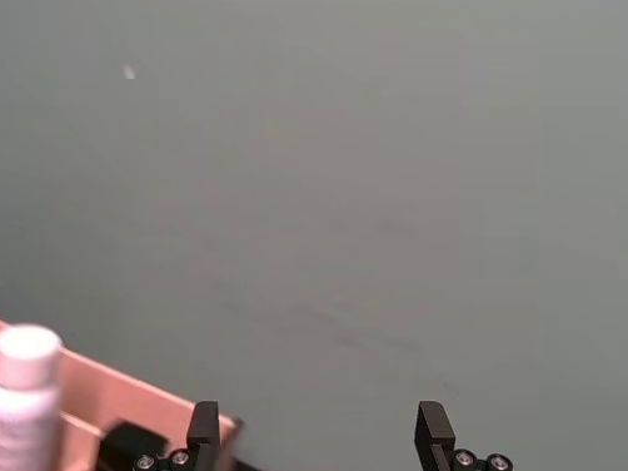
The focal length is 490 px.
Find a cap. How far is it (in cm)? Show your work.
Location: (25, 347)
Edge pixels: (24, 388), (29, 325)
Size in the image = √((29 - 24)² + (388 - 325)²) = 63 px
Physical size ≈ 3.9 cm
Depth = focal length × physical size / size in the image = 490 × 3.9 / 63 = 30.3 cm
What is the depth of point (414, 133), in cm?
43.6
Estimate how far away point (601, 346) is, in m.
0.42
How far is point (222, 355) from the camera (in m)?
0.53
